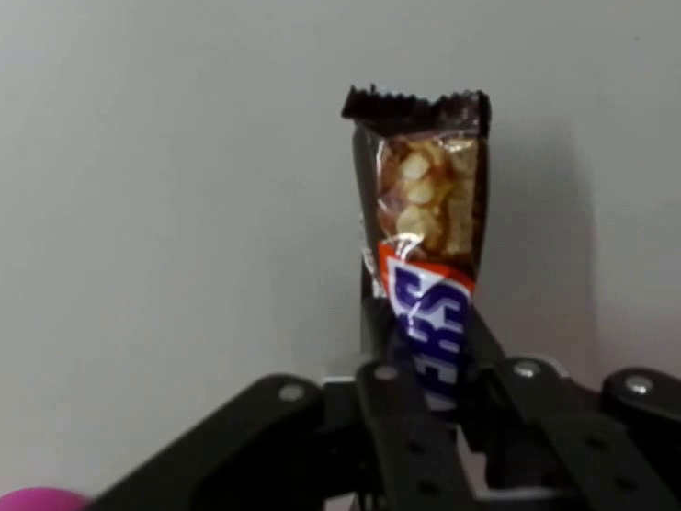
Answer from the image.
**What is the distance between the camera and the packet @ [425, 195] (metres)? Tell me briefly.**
Looking through the camera, the packet @ [425, 195] is about 0.143 m away.

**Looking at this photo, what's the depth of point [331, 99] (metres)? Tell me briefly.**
The distance from the camera to point [331, 99] is 0.193 m.

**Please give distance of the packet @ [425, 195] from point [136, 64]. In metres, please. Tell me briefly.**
A straight line from the packet @ [425, 195] to point [136, 64] would be 0.098 m long.

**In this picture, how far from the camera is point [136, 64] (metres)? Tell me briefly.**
Looking through the camera, point [136, 64] is about 0.189 m away.

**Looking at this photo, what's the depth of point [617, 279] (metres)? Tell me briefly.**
The range from the camera to point [617, 279] is 0.211 m.

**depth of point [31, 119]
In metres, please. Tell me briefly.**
The distance between the lens and point [31, 119] is 0.192 m.

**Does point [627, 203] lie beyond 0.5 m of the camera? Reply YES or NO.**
NO

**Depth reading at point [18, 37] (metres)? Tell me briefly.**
From the viewpoint of this photo, point [18, 37] is 0.186 m away.

